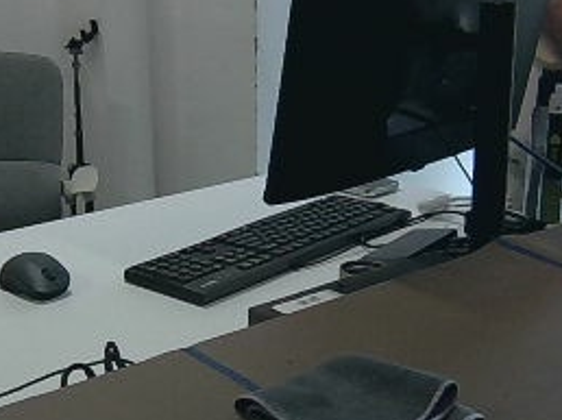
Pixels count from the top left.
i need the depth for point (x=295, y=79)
That's 102.5 centimetres.
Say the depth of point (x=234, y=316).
That's 114.0 centimetres.
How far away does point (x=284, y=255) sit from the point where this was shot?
Maybe 128.5 centimetres.
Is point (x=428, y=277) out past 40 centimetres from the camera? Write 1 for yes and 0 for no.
1
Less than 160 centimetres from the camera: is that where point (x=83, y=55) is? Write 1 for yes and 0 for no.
0
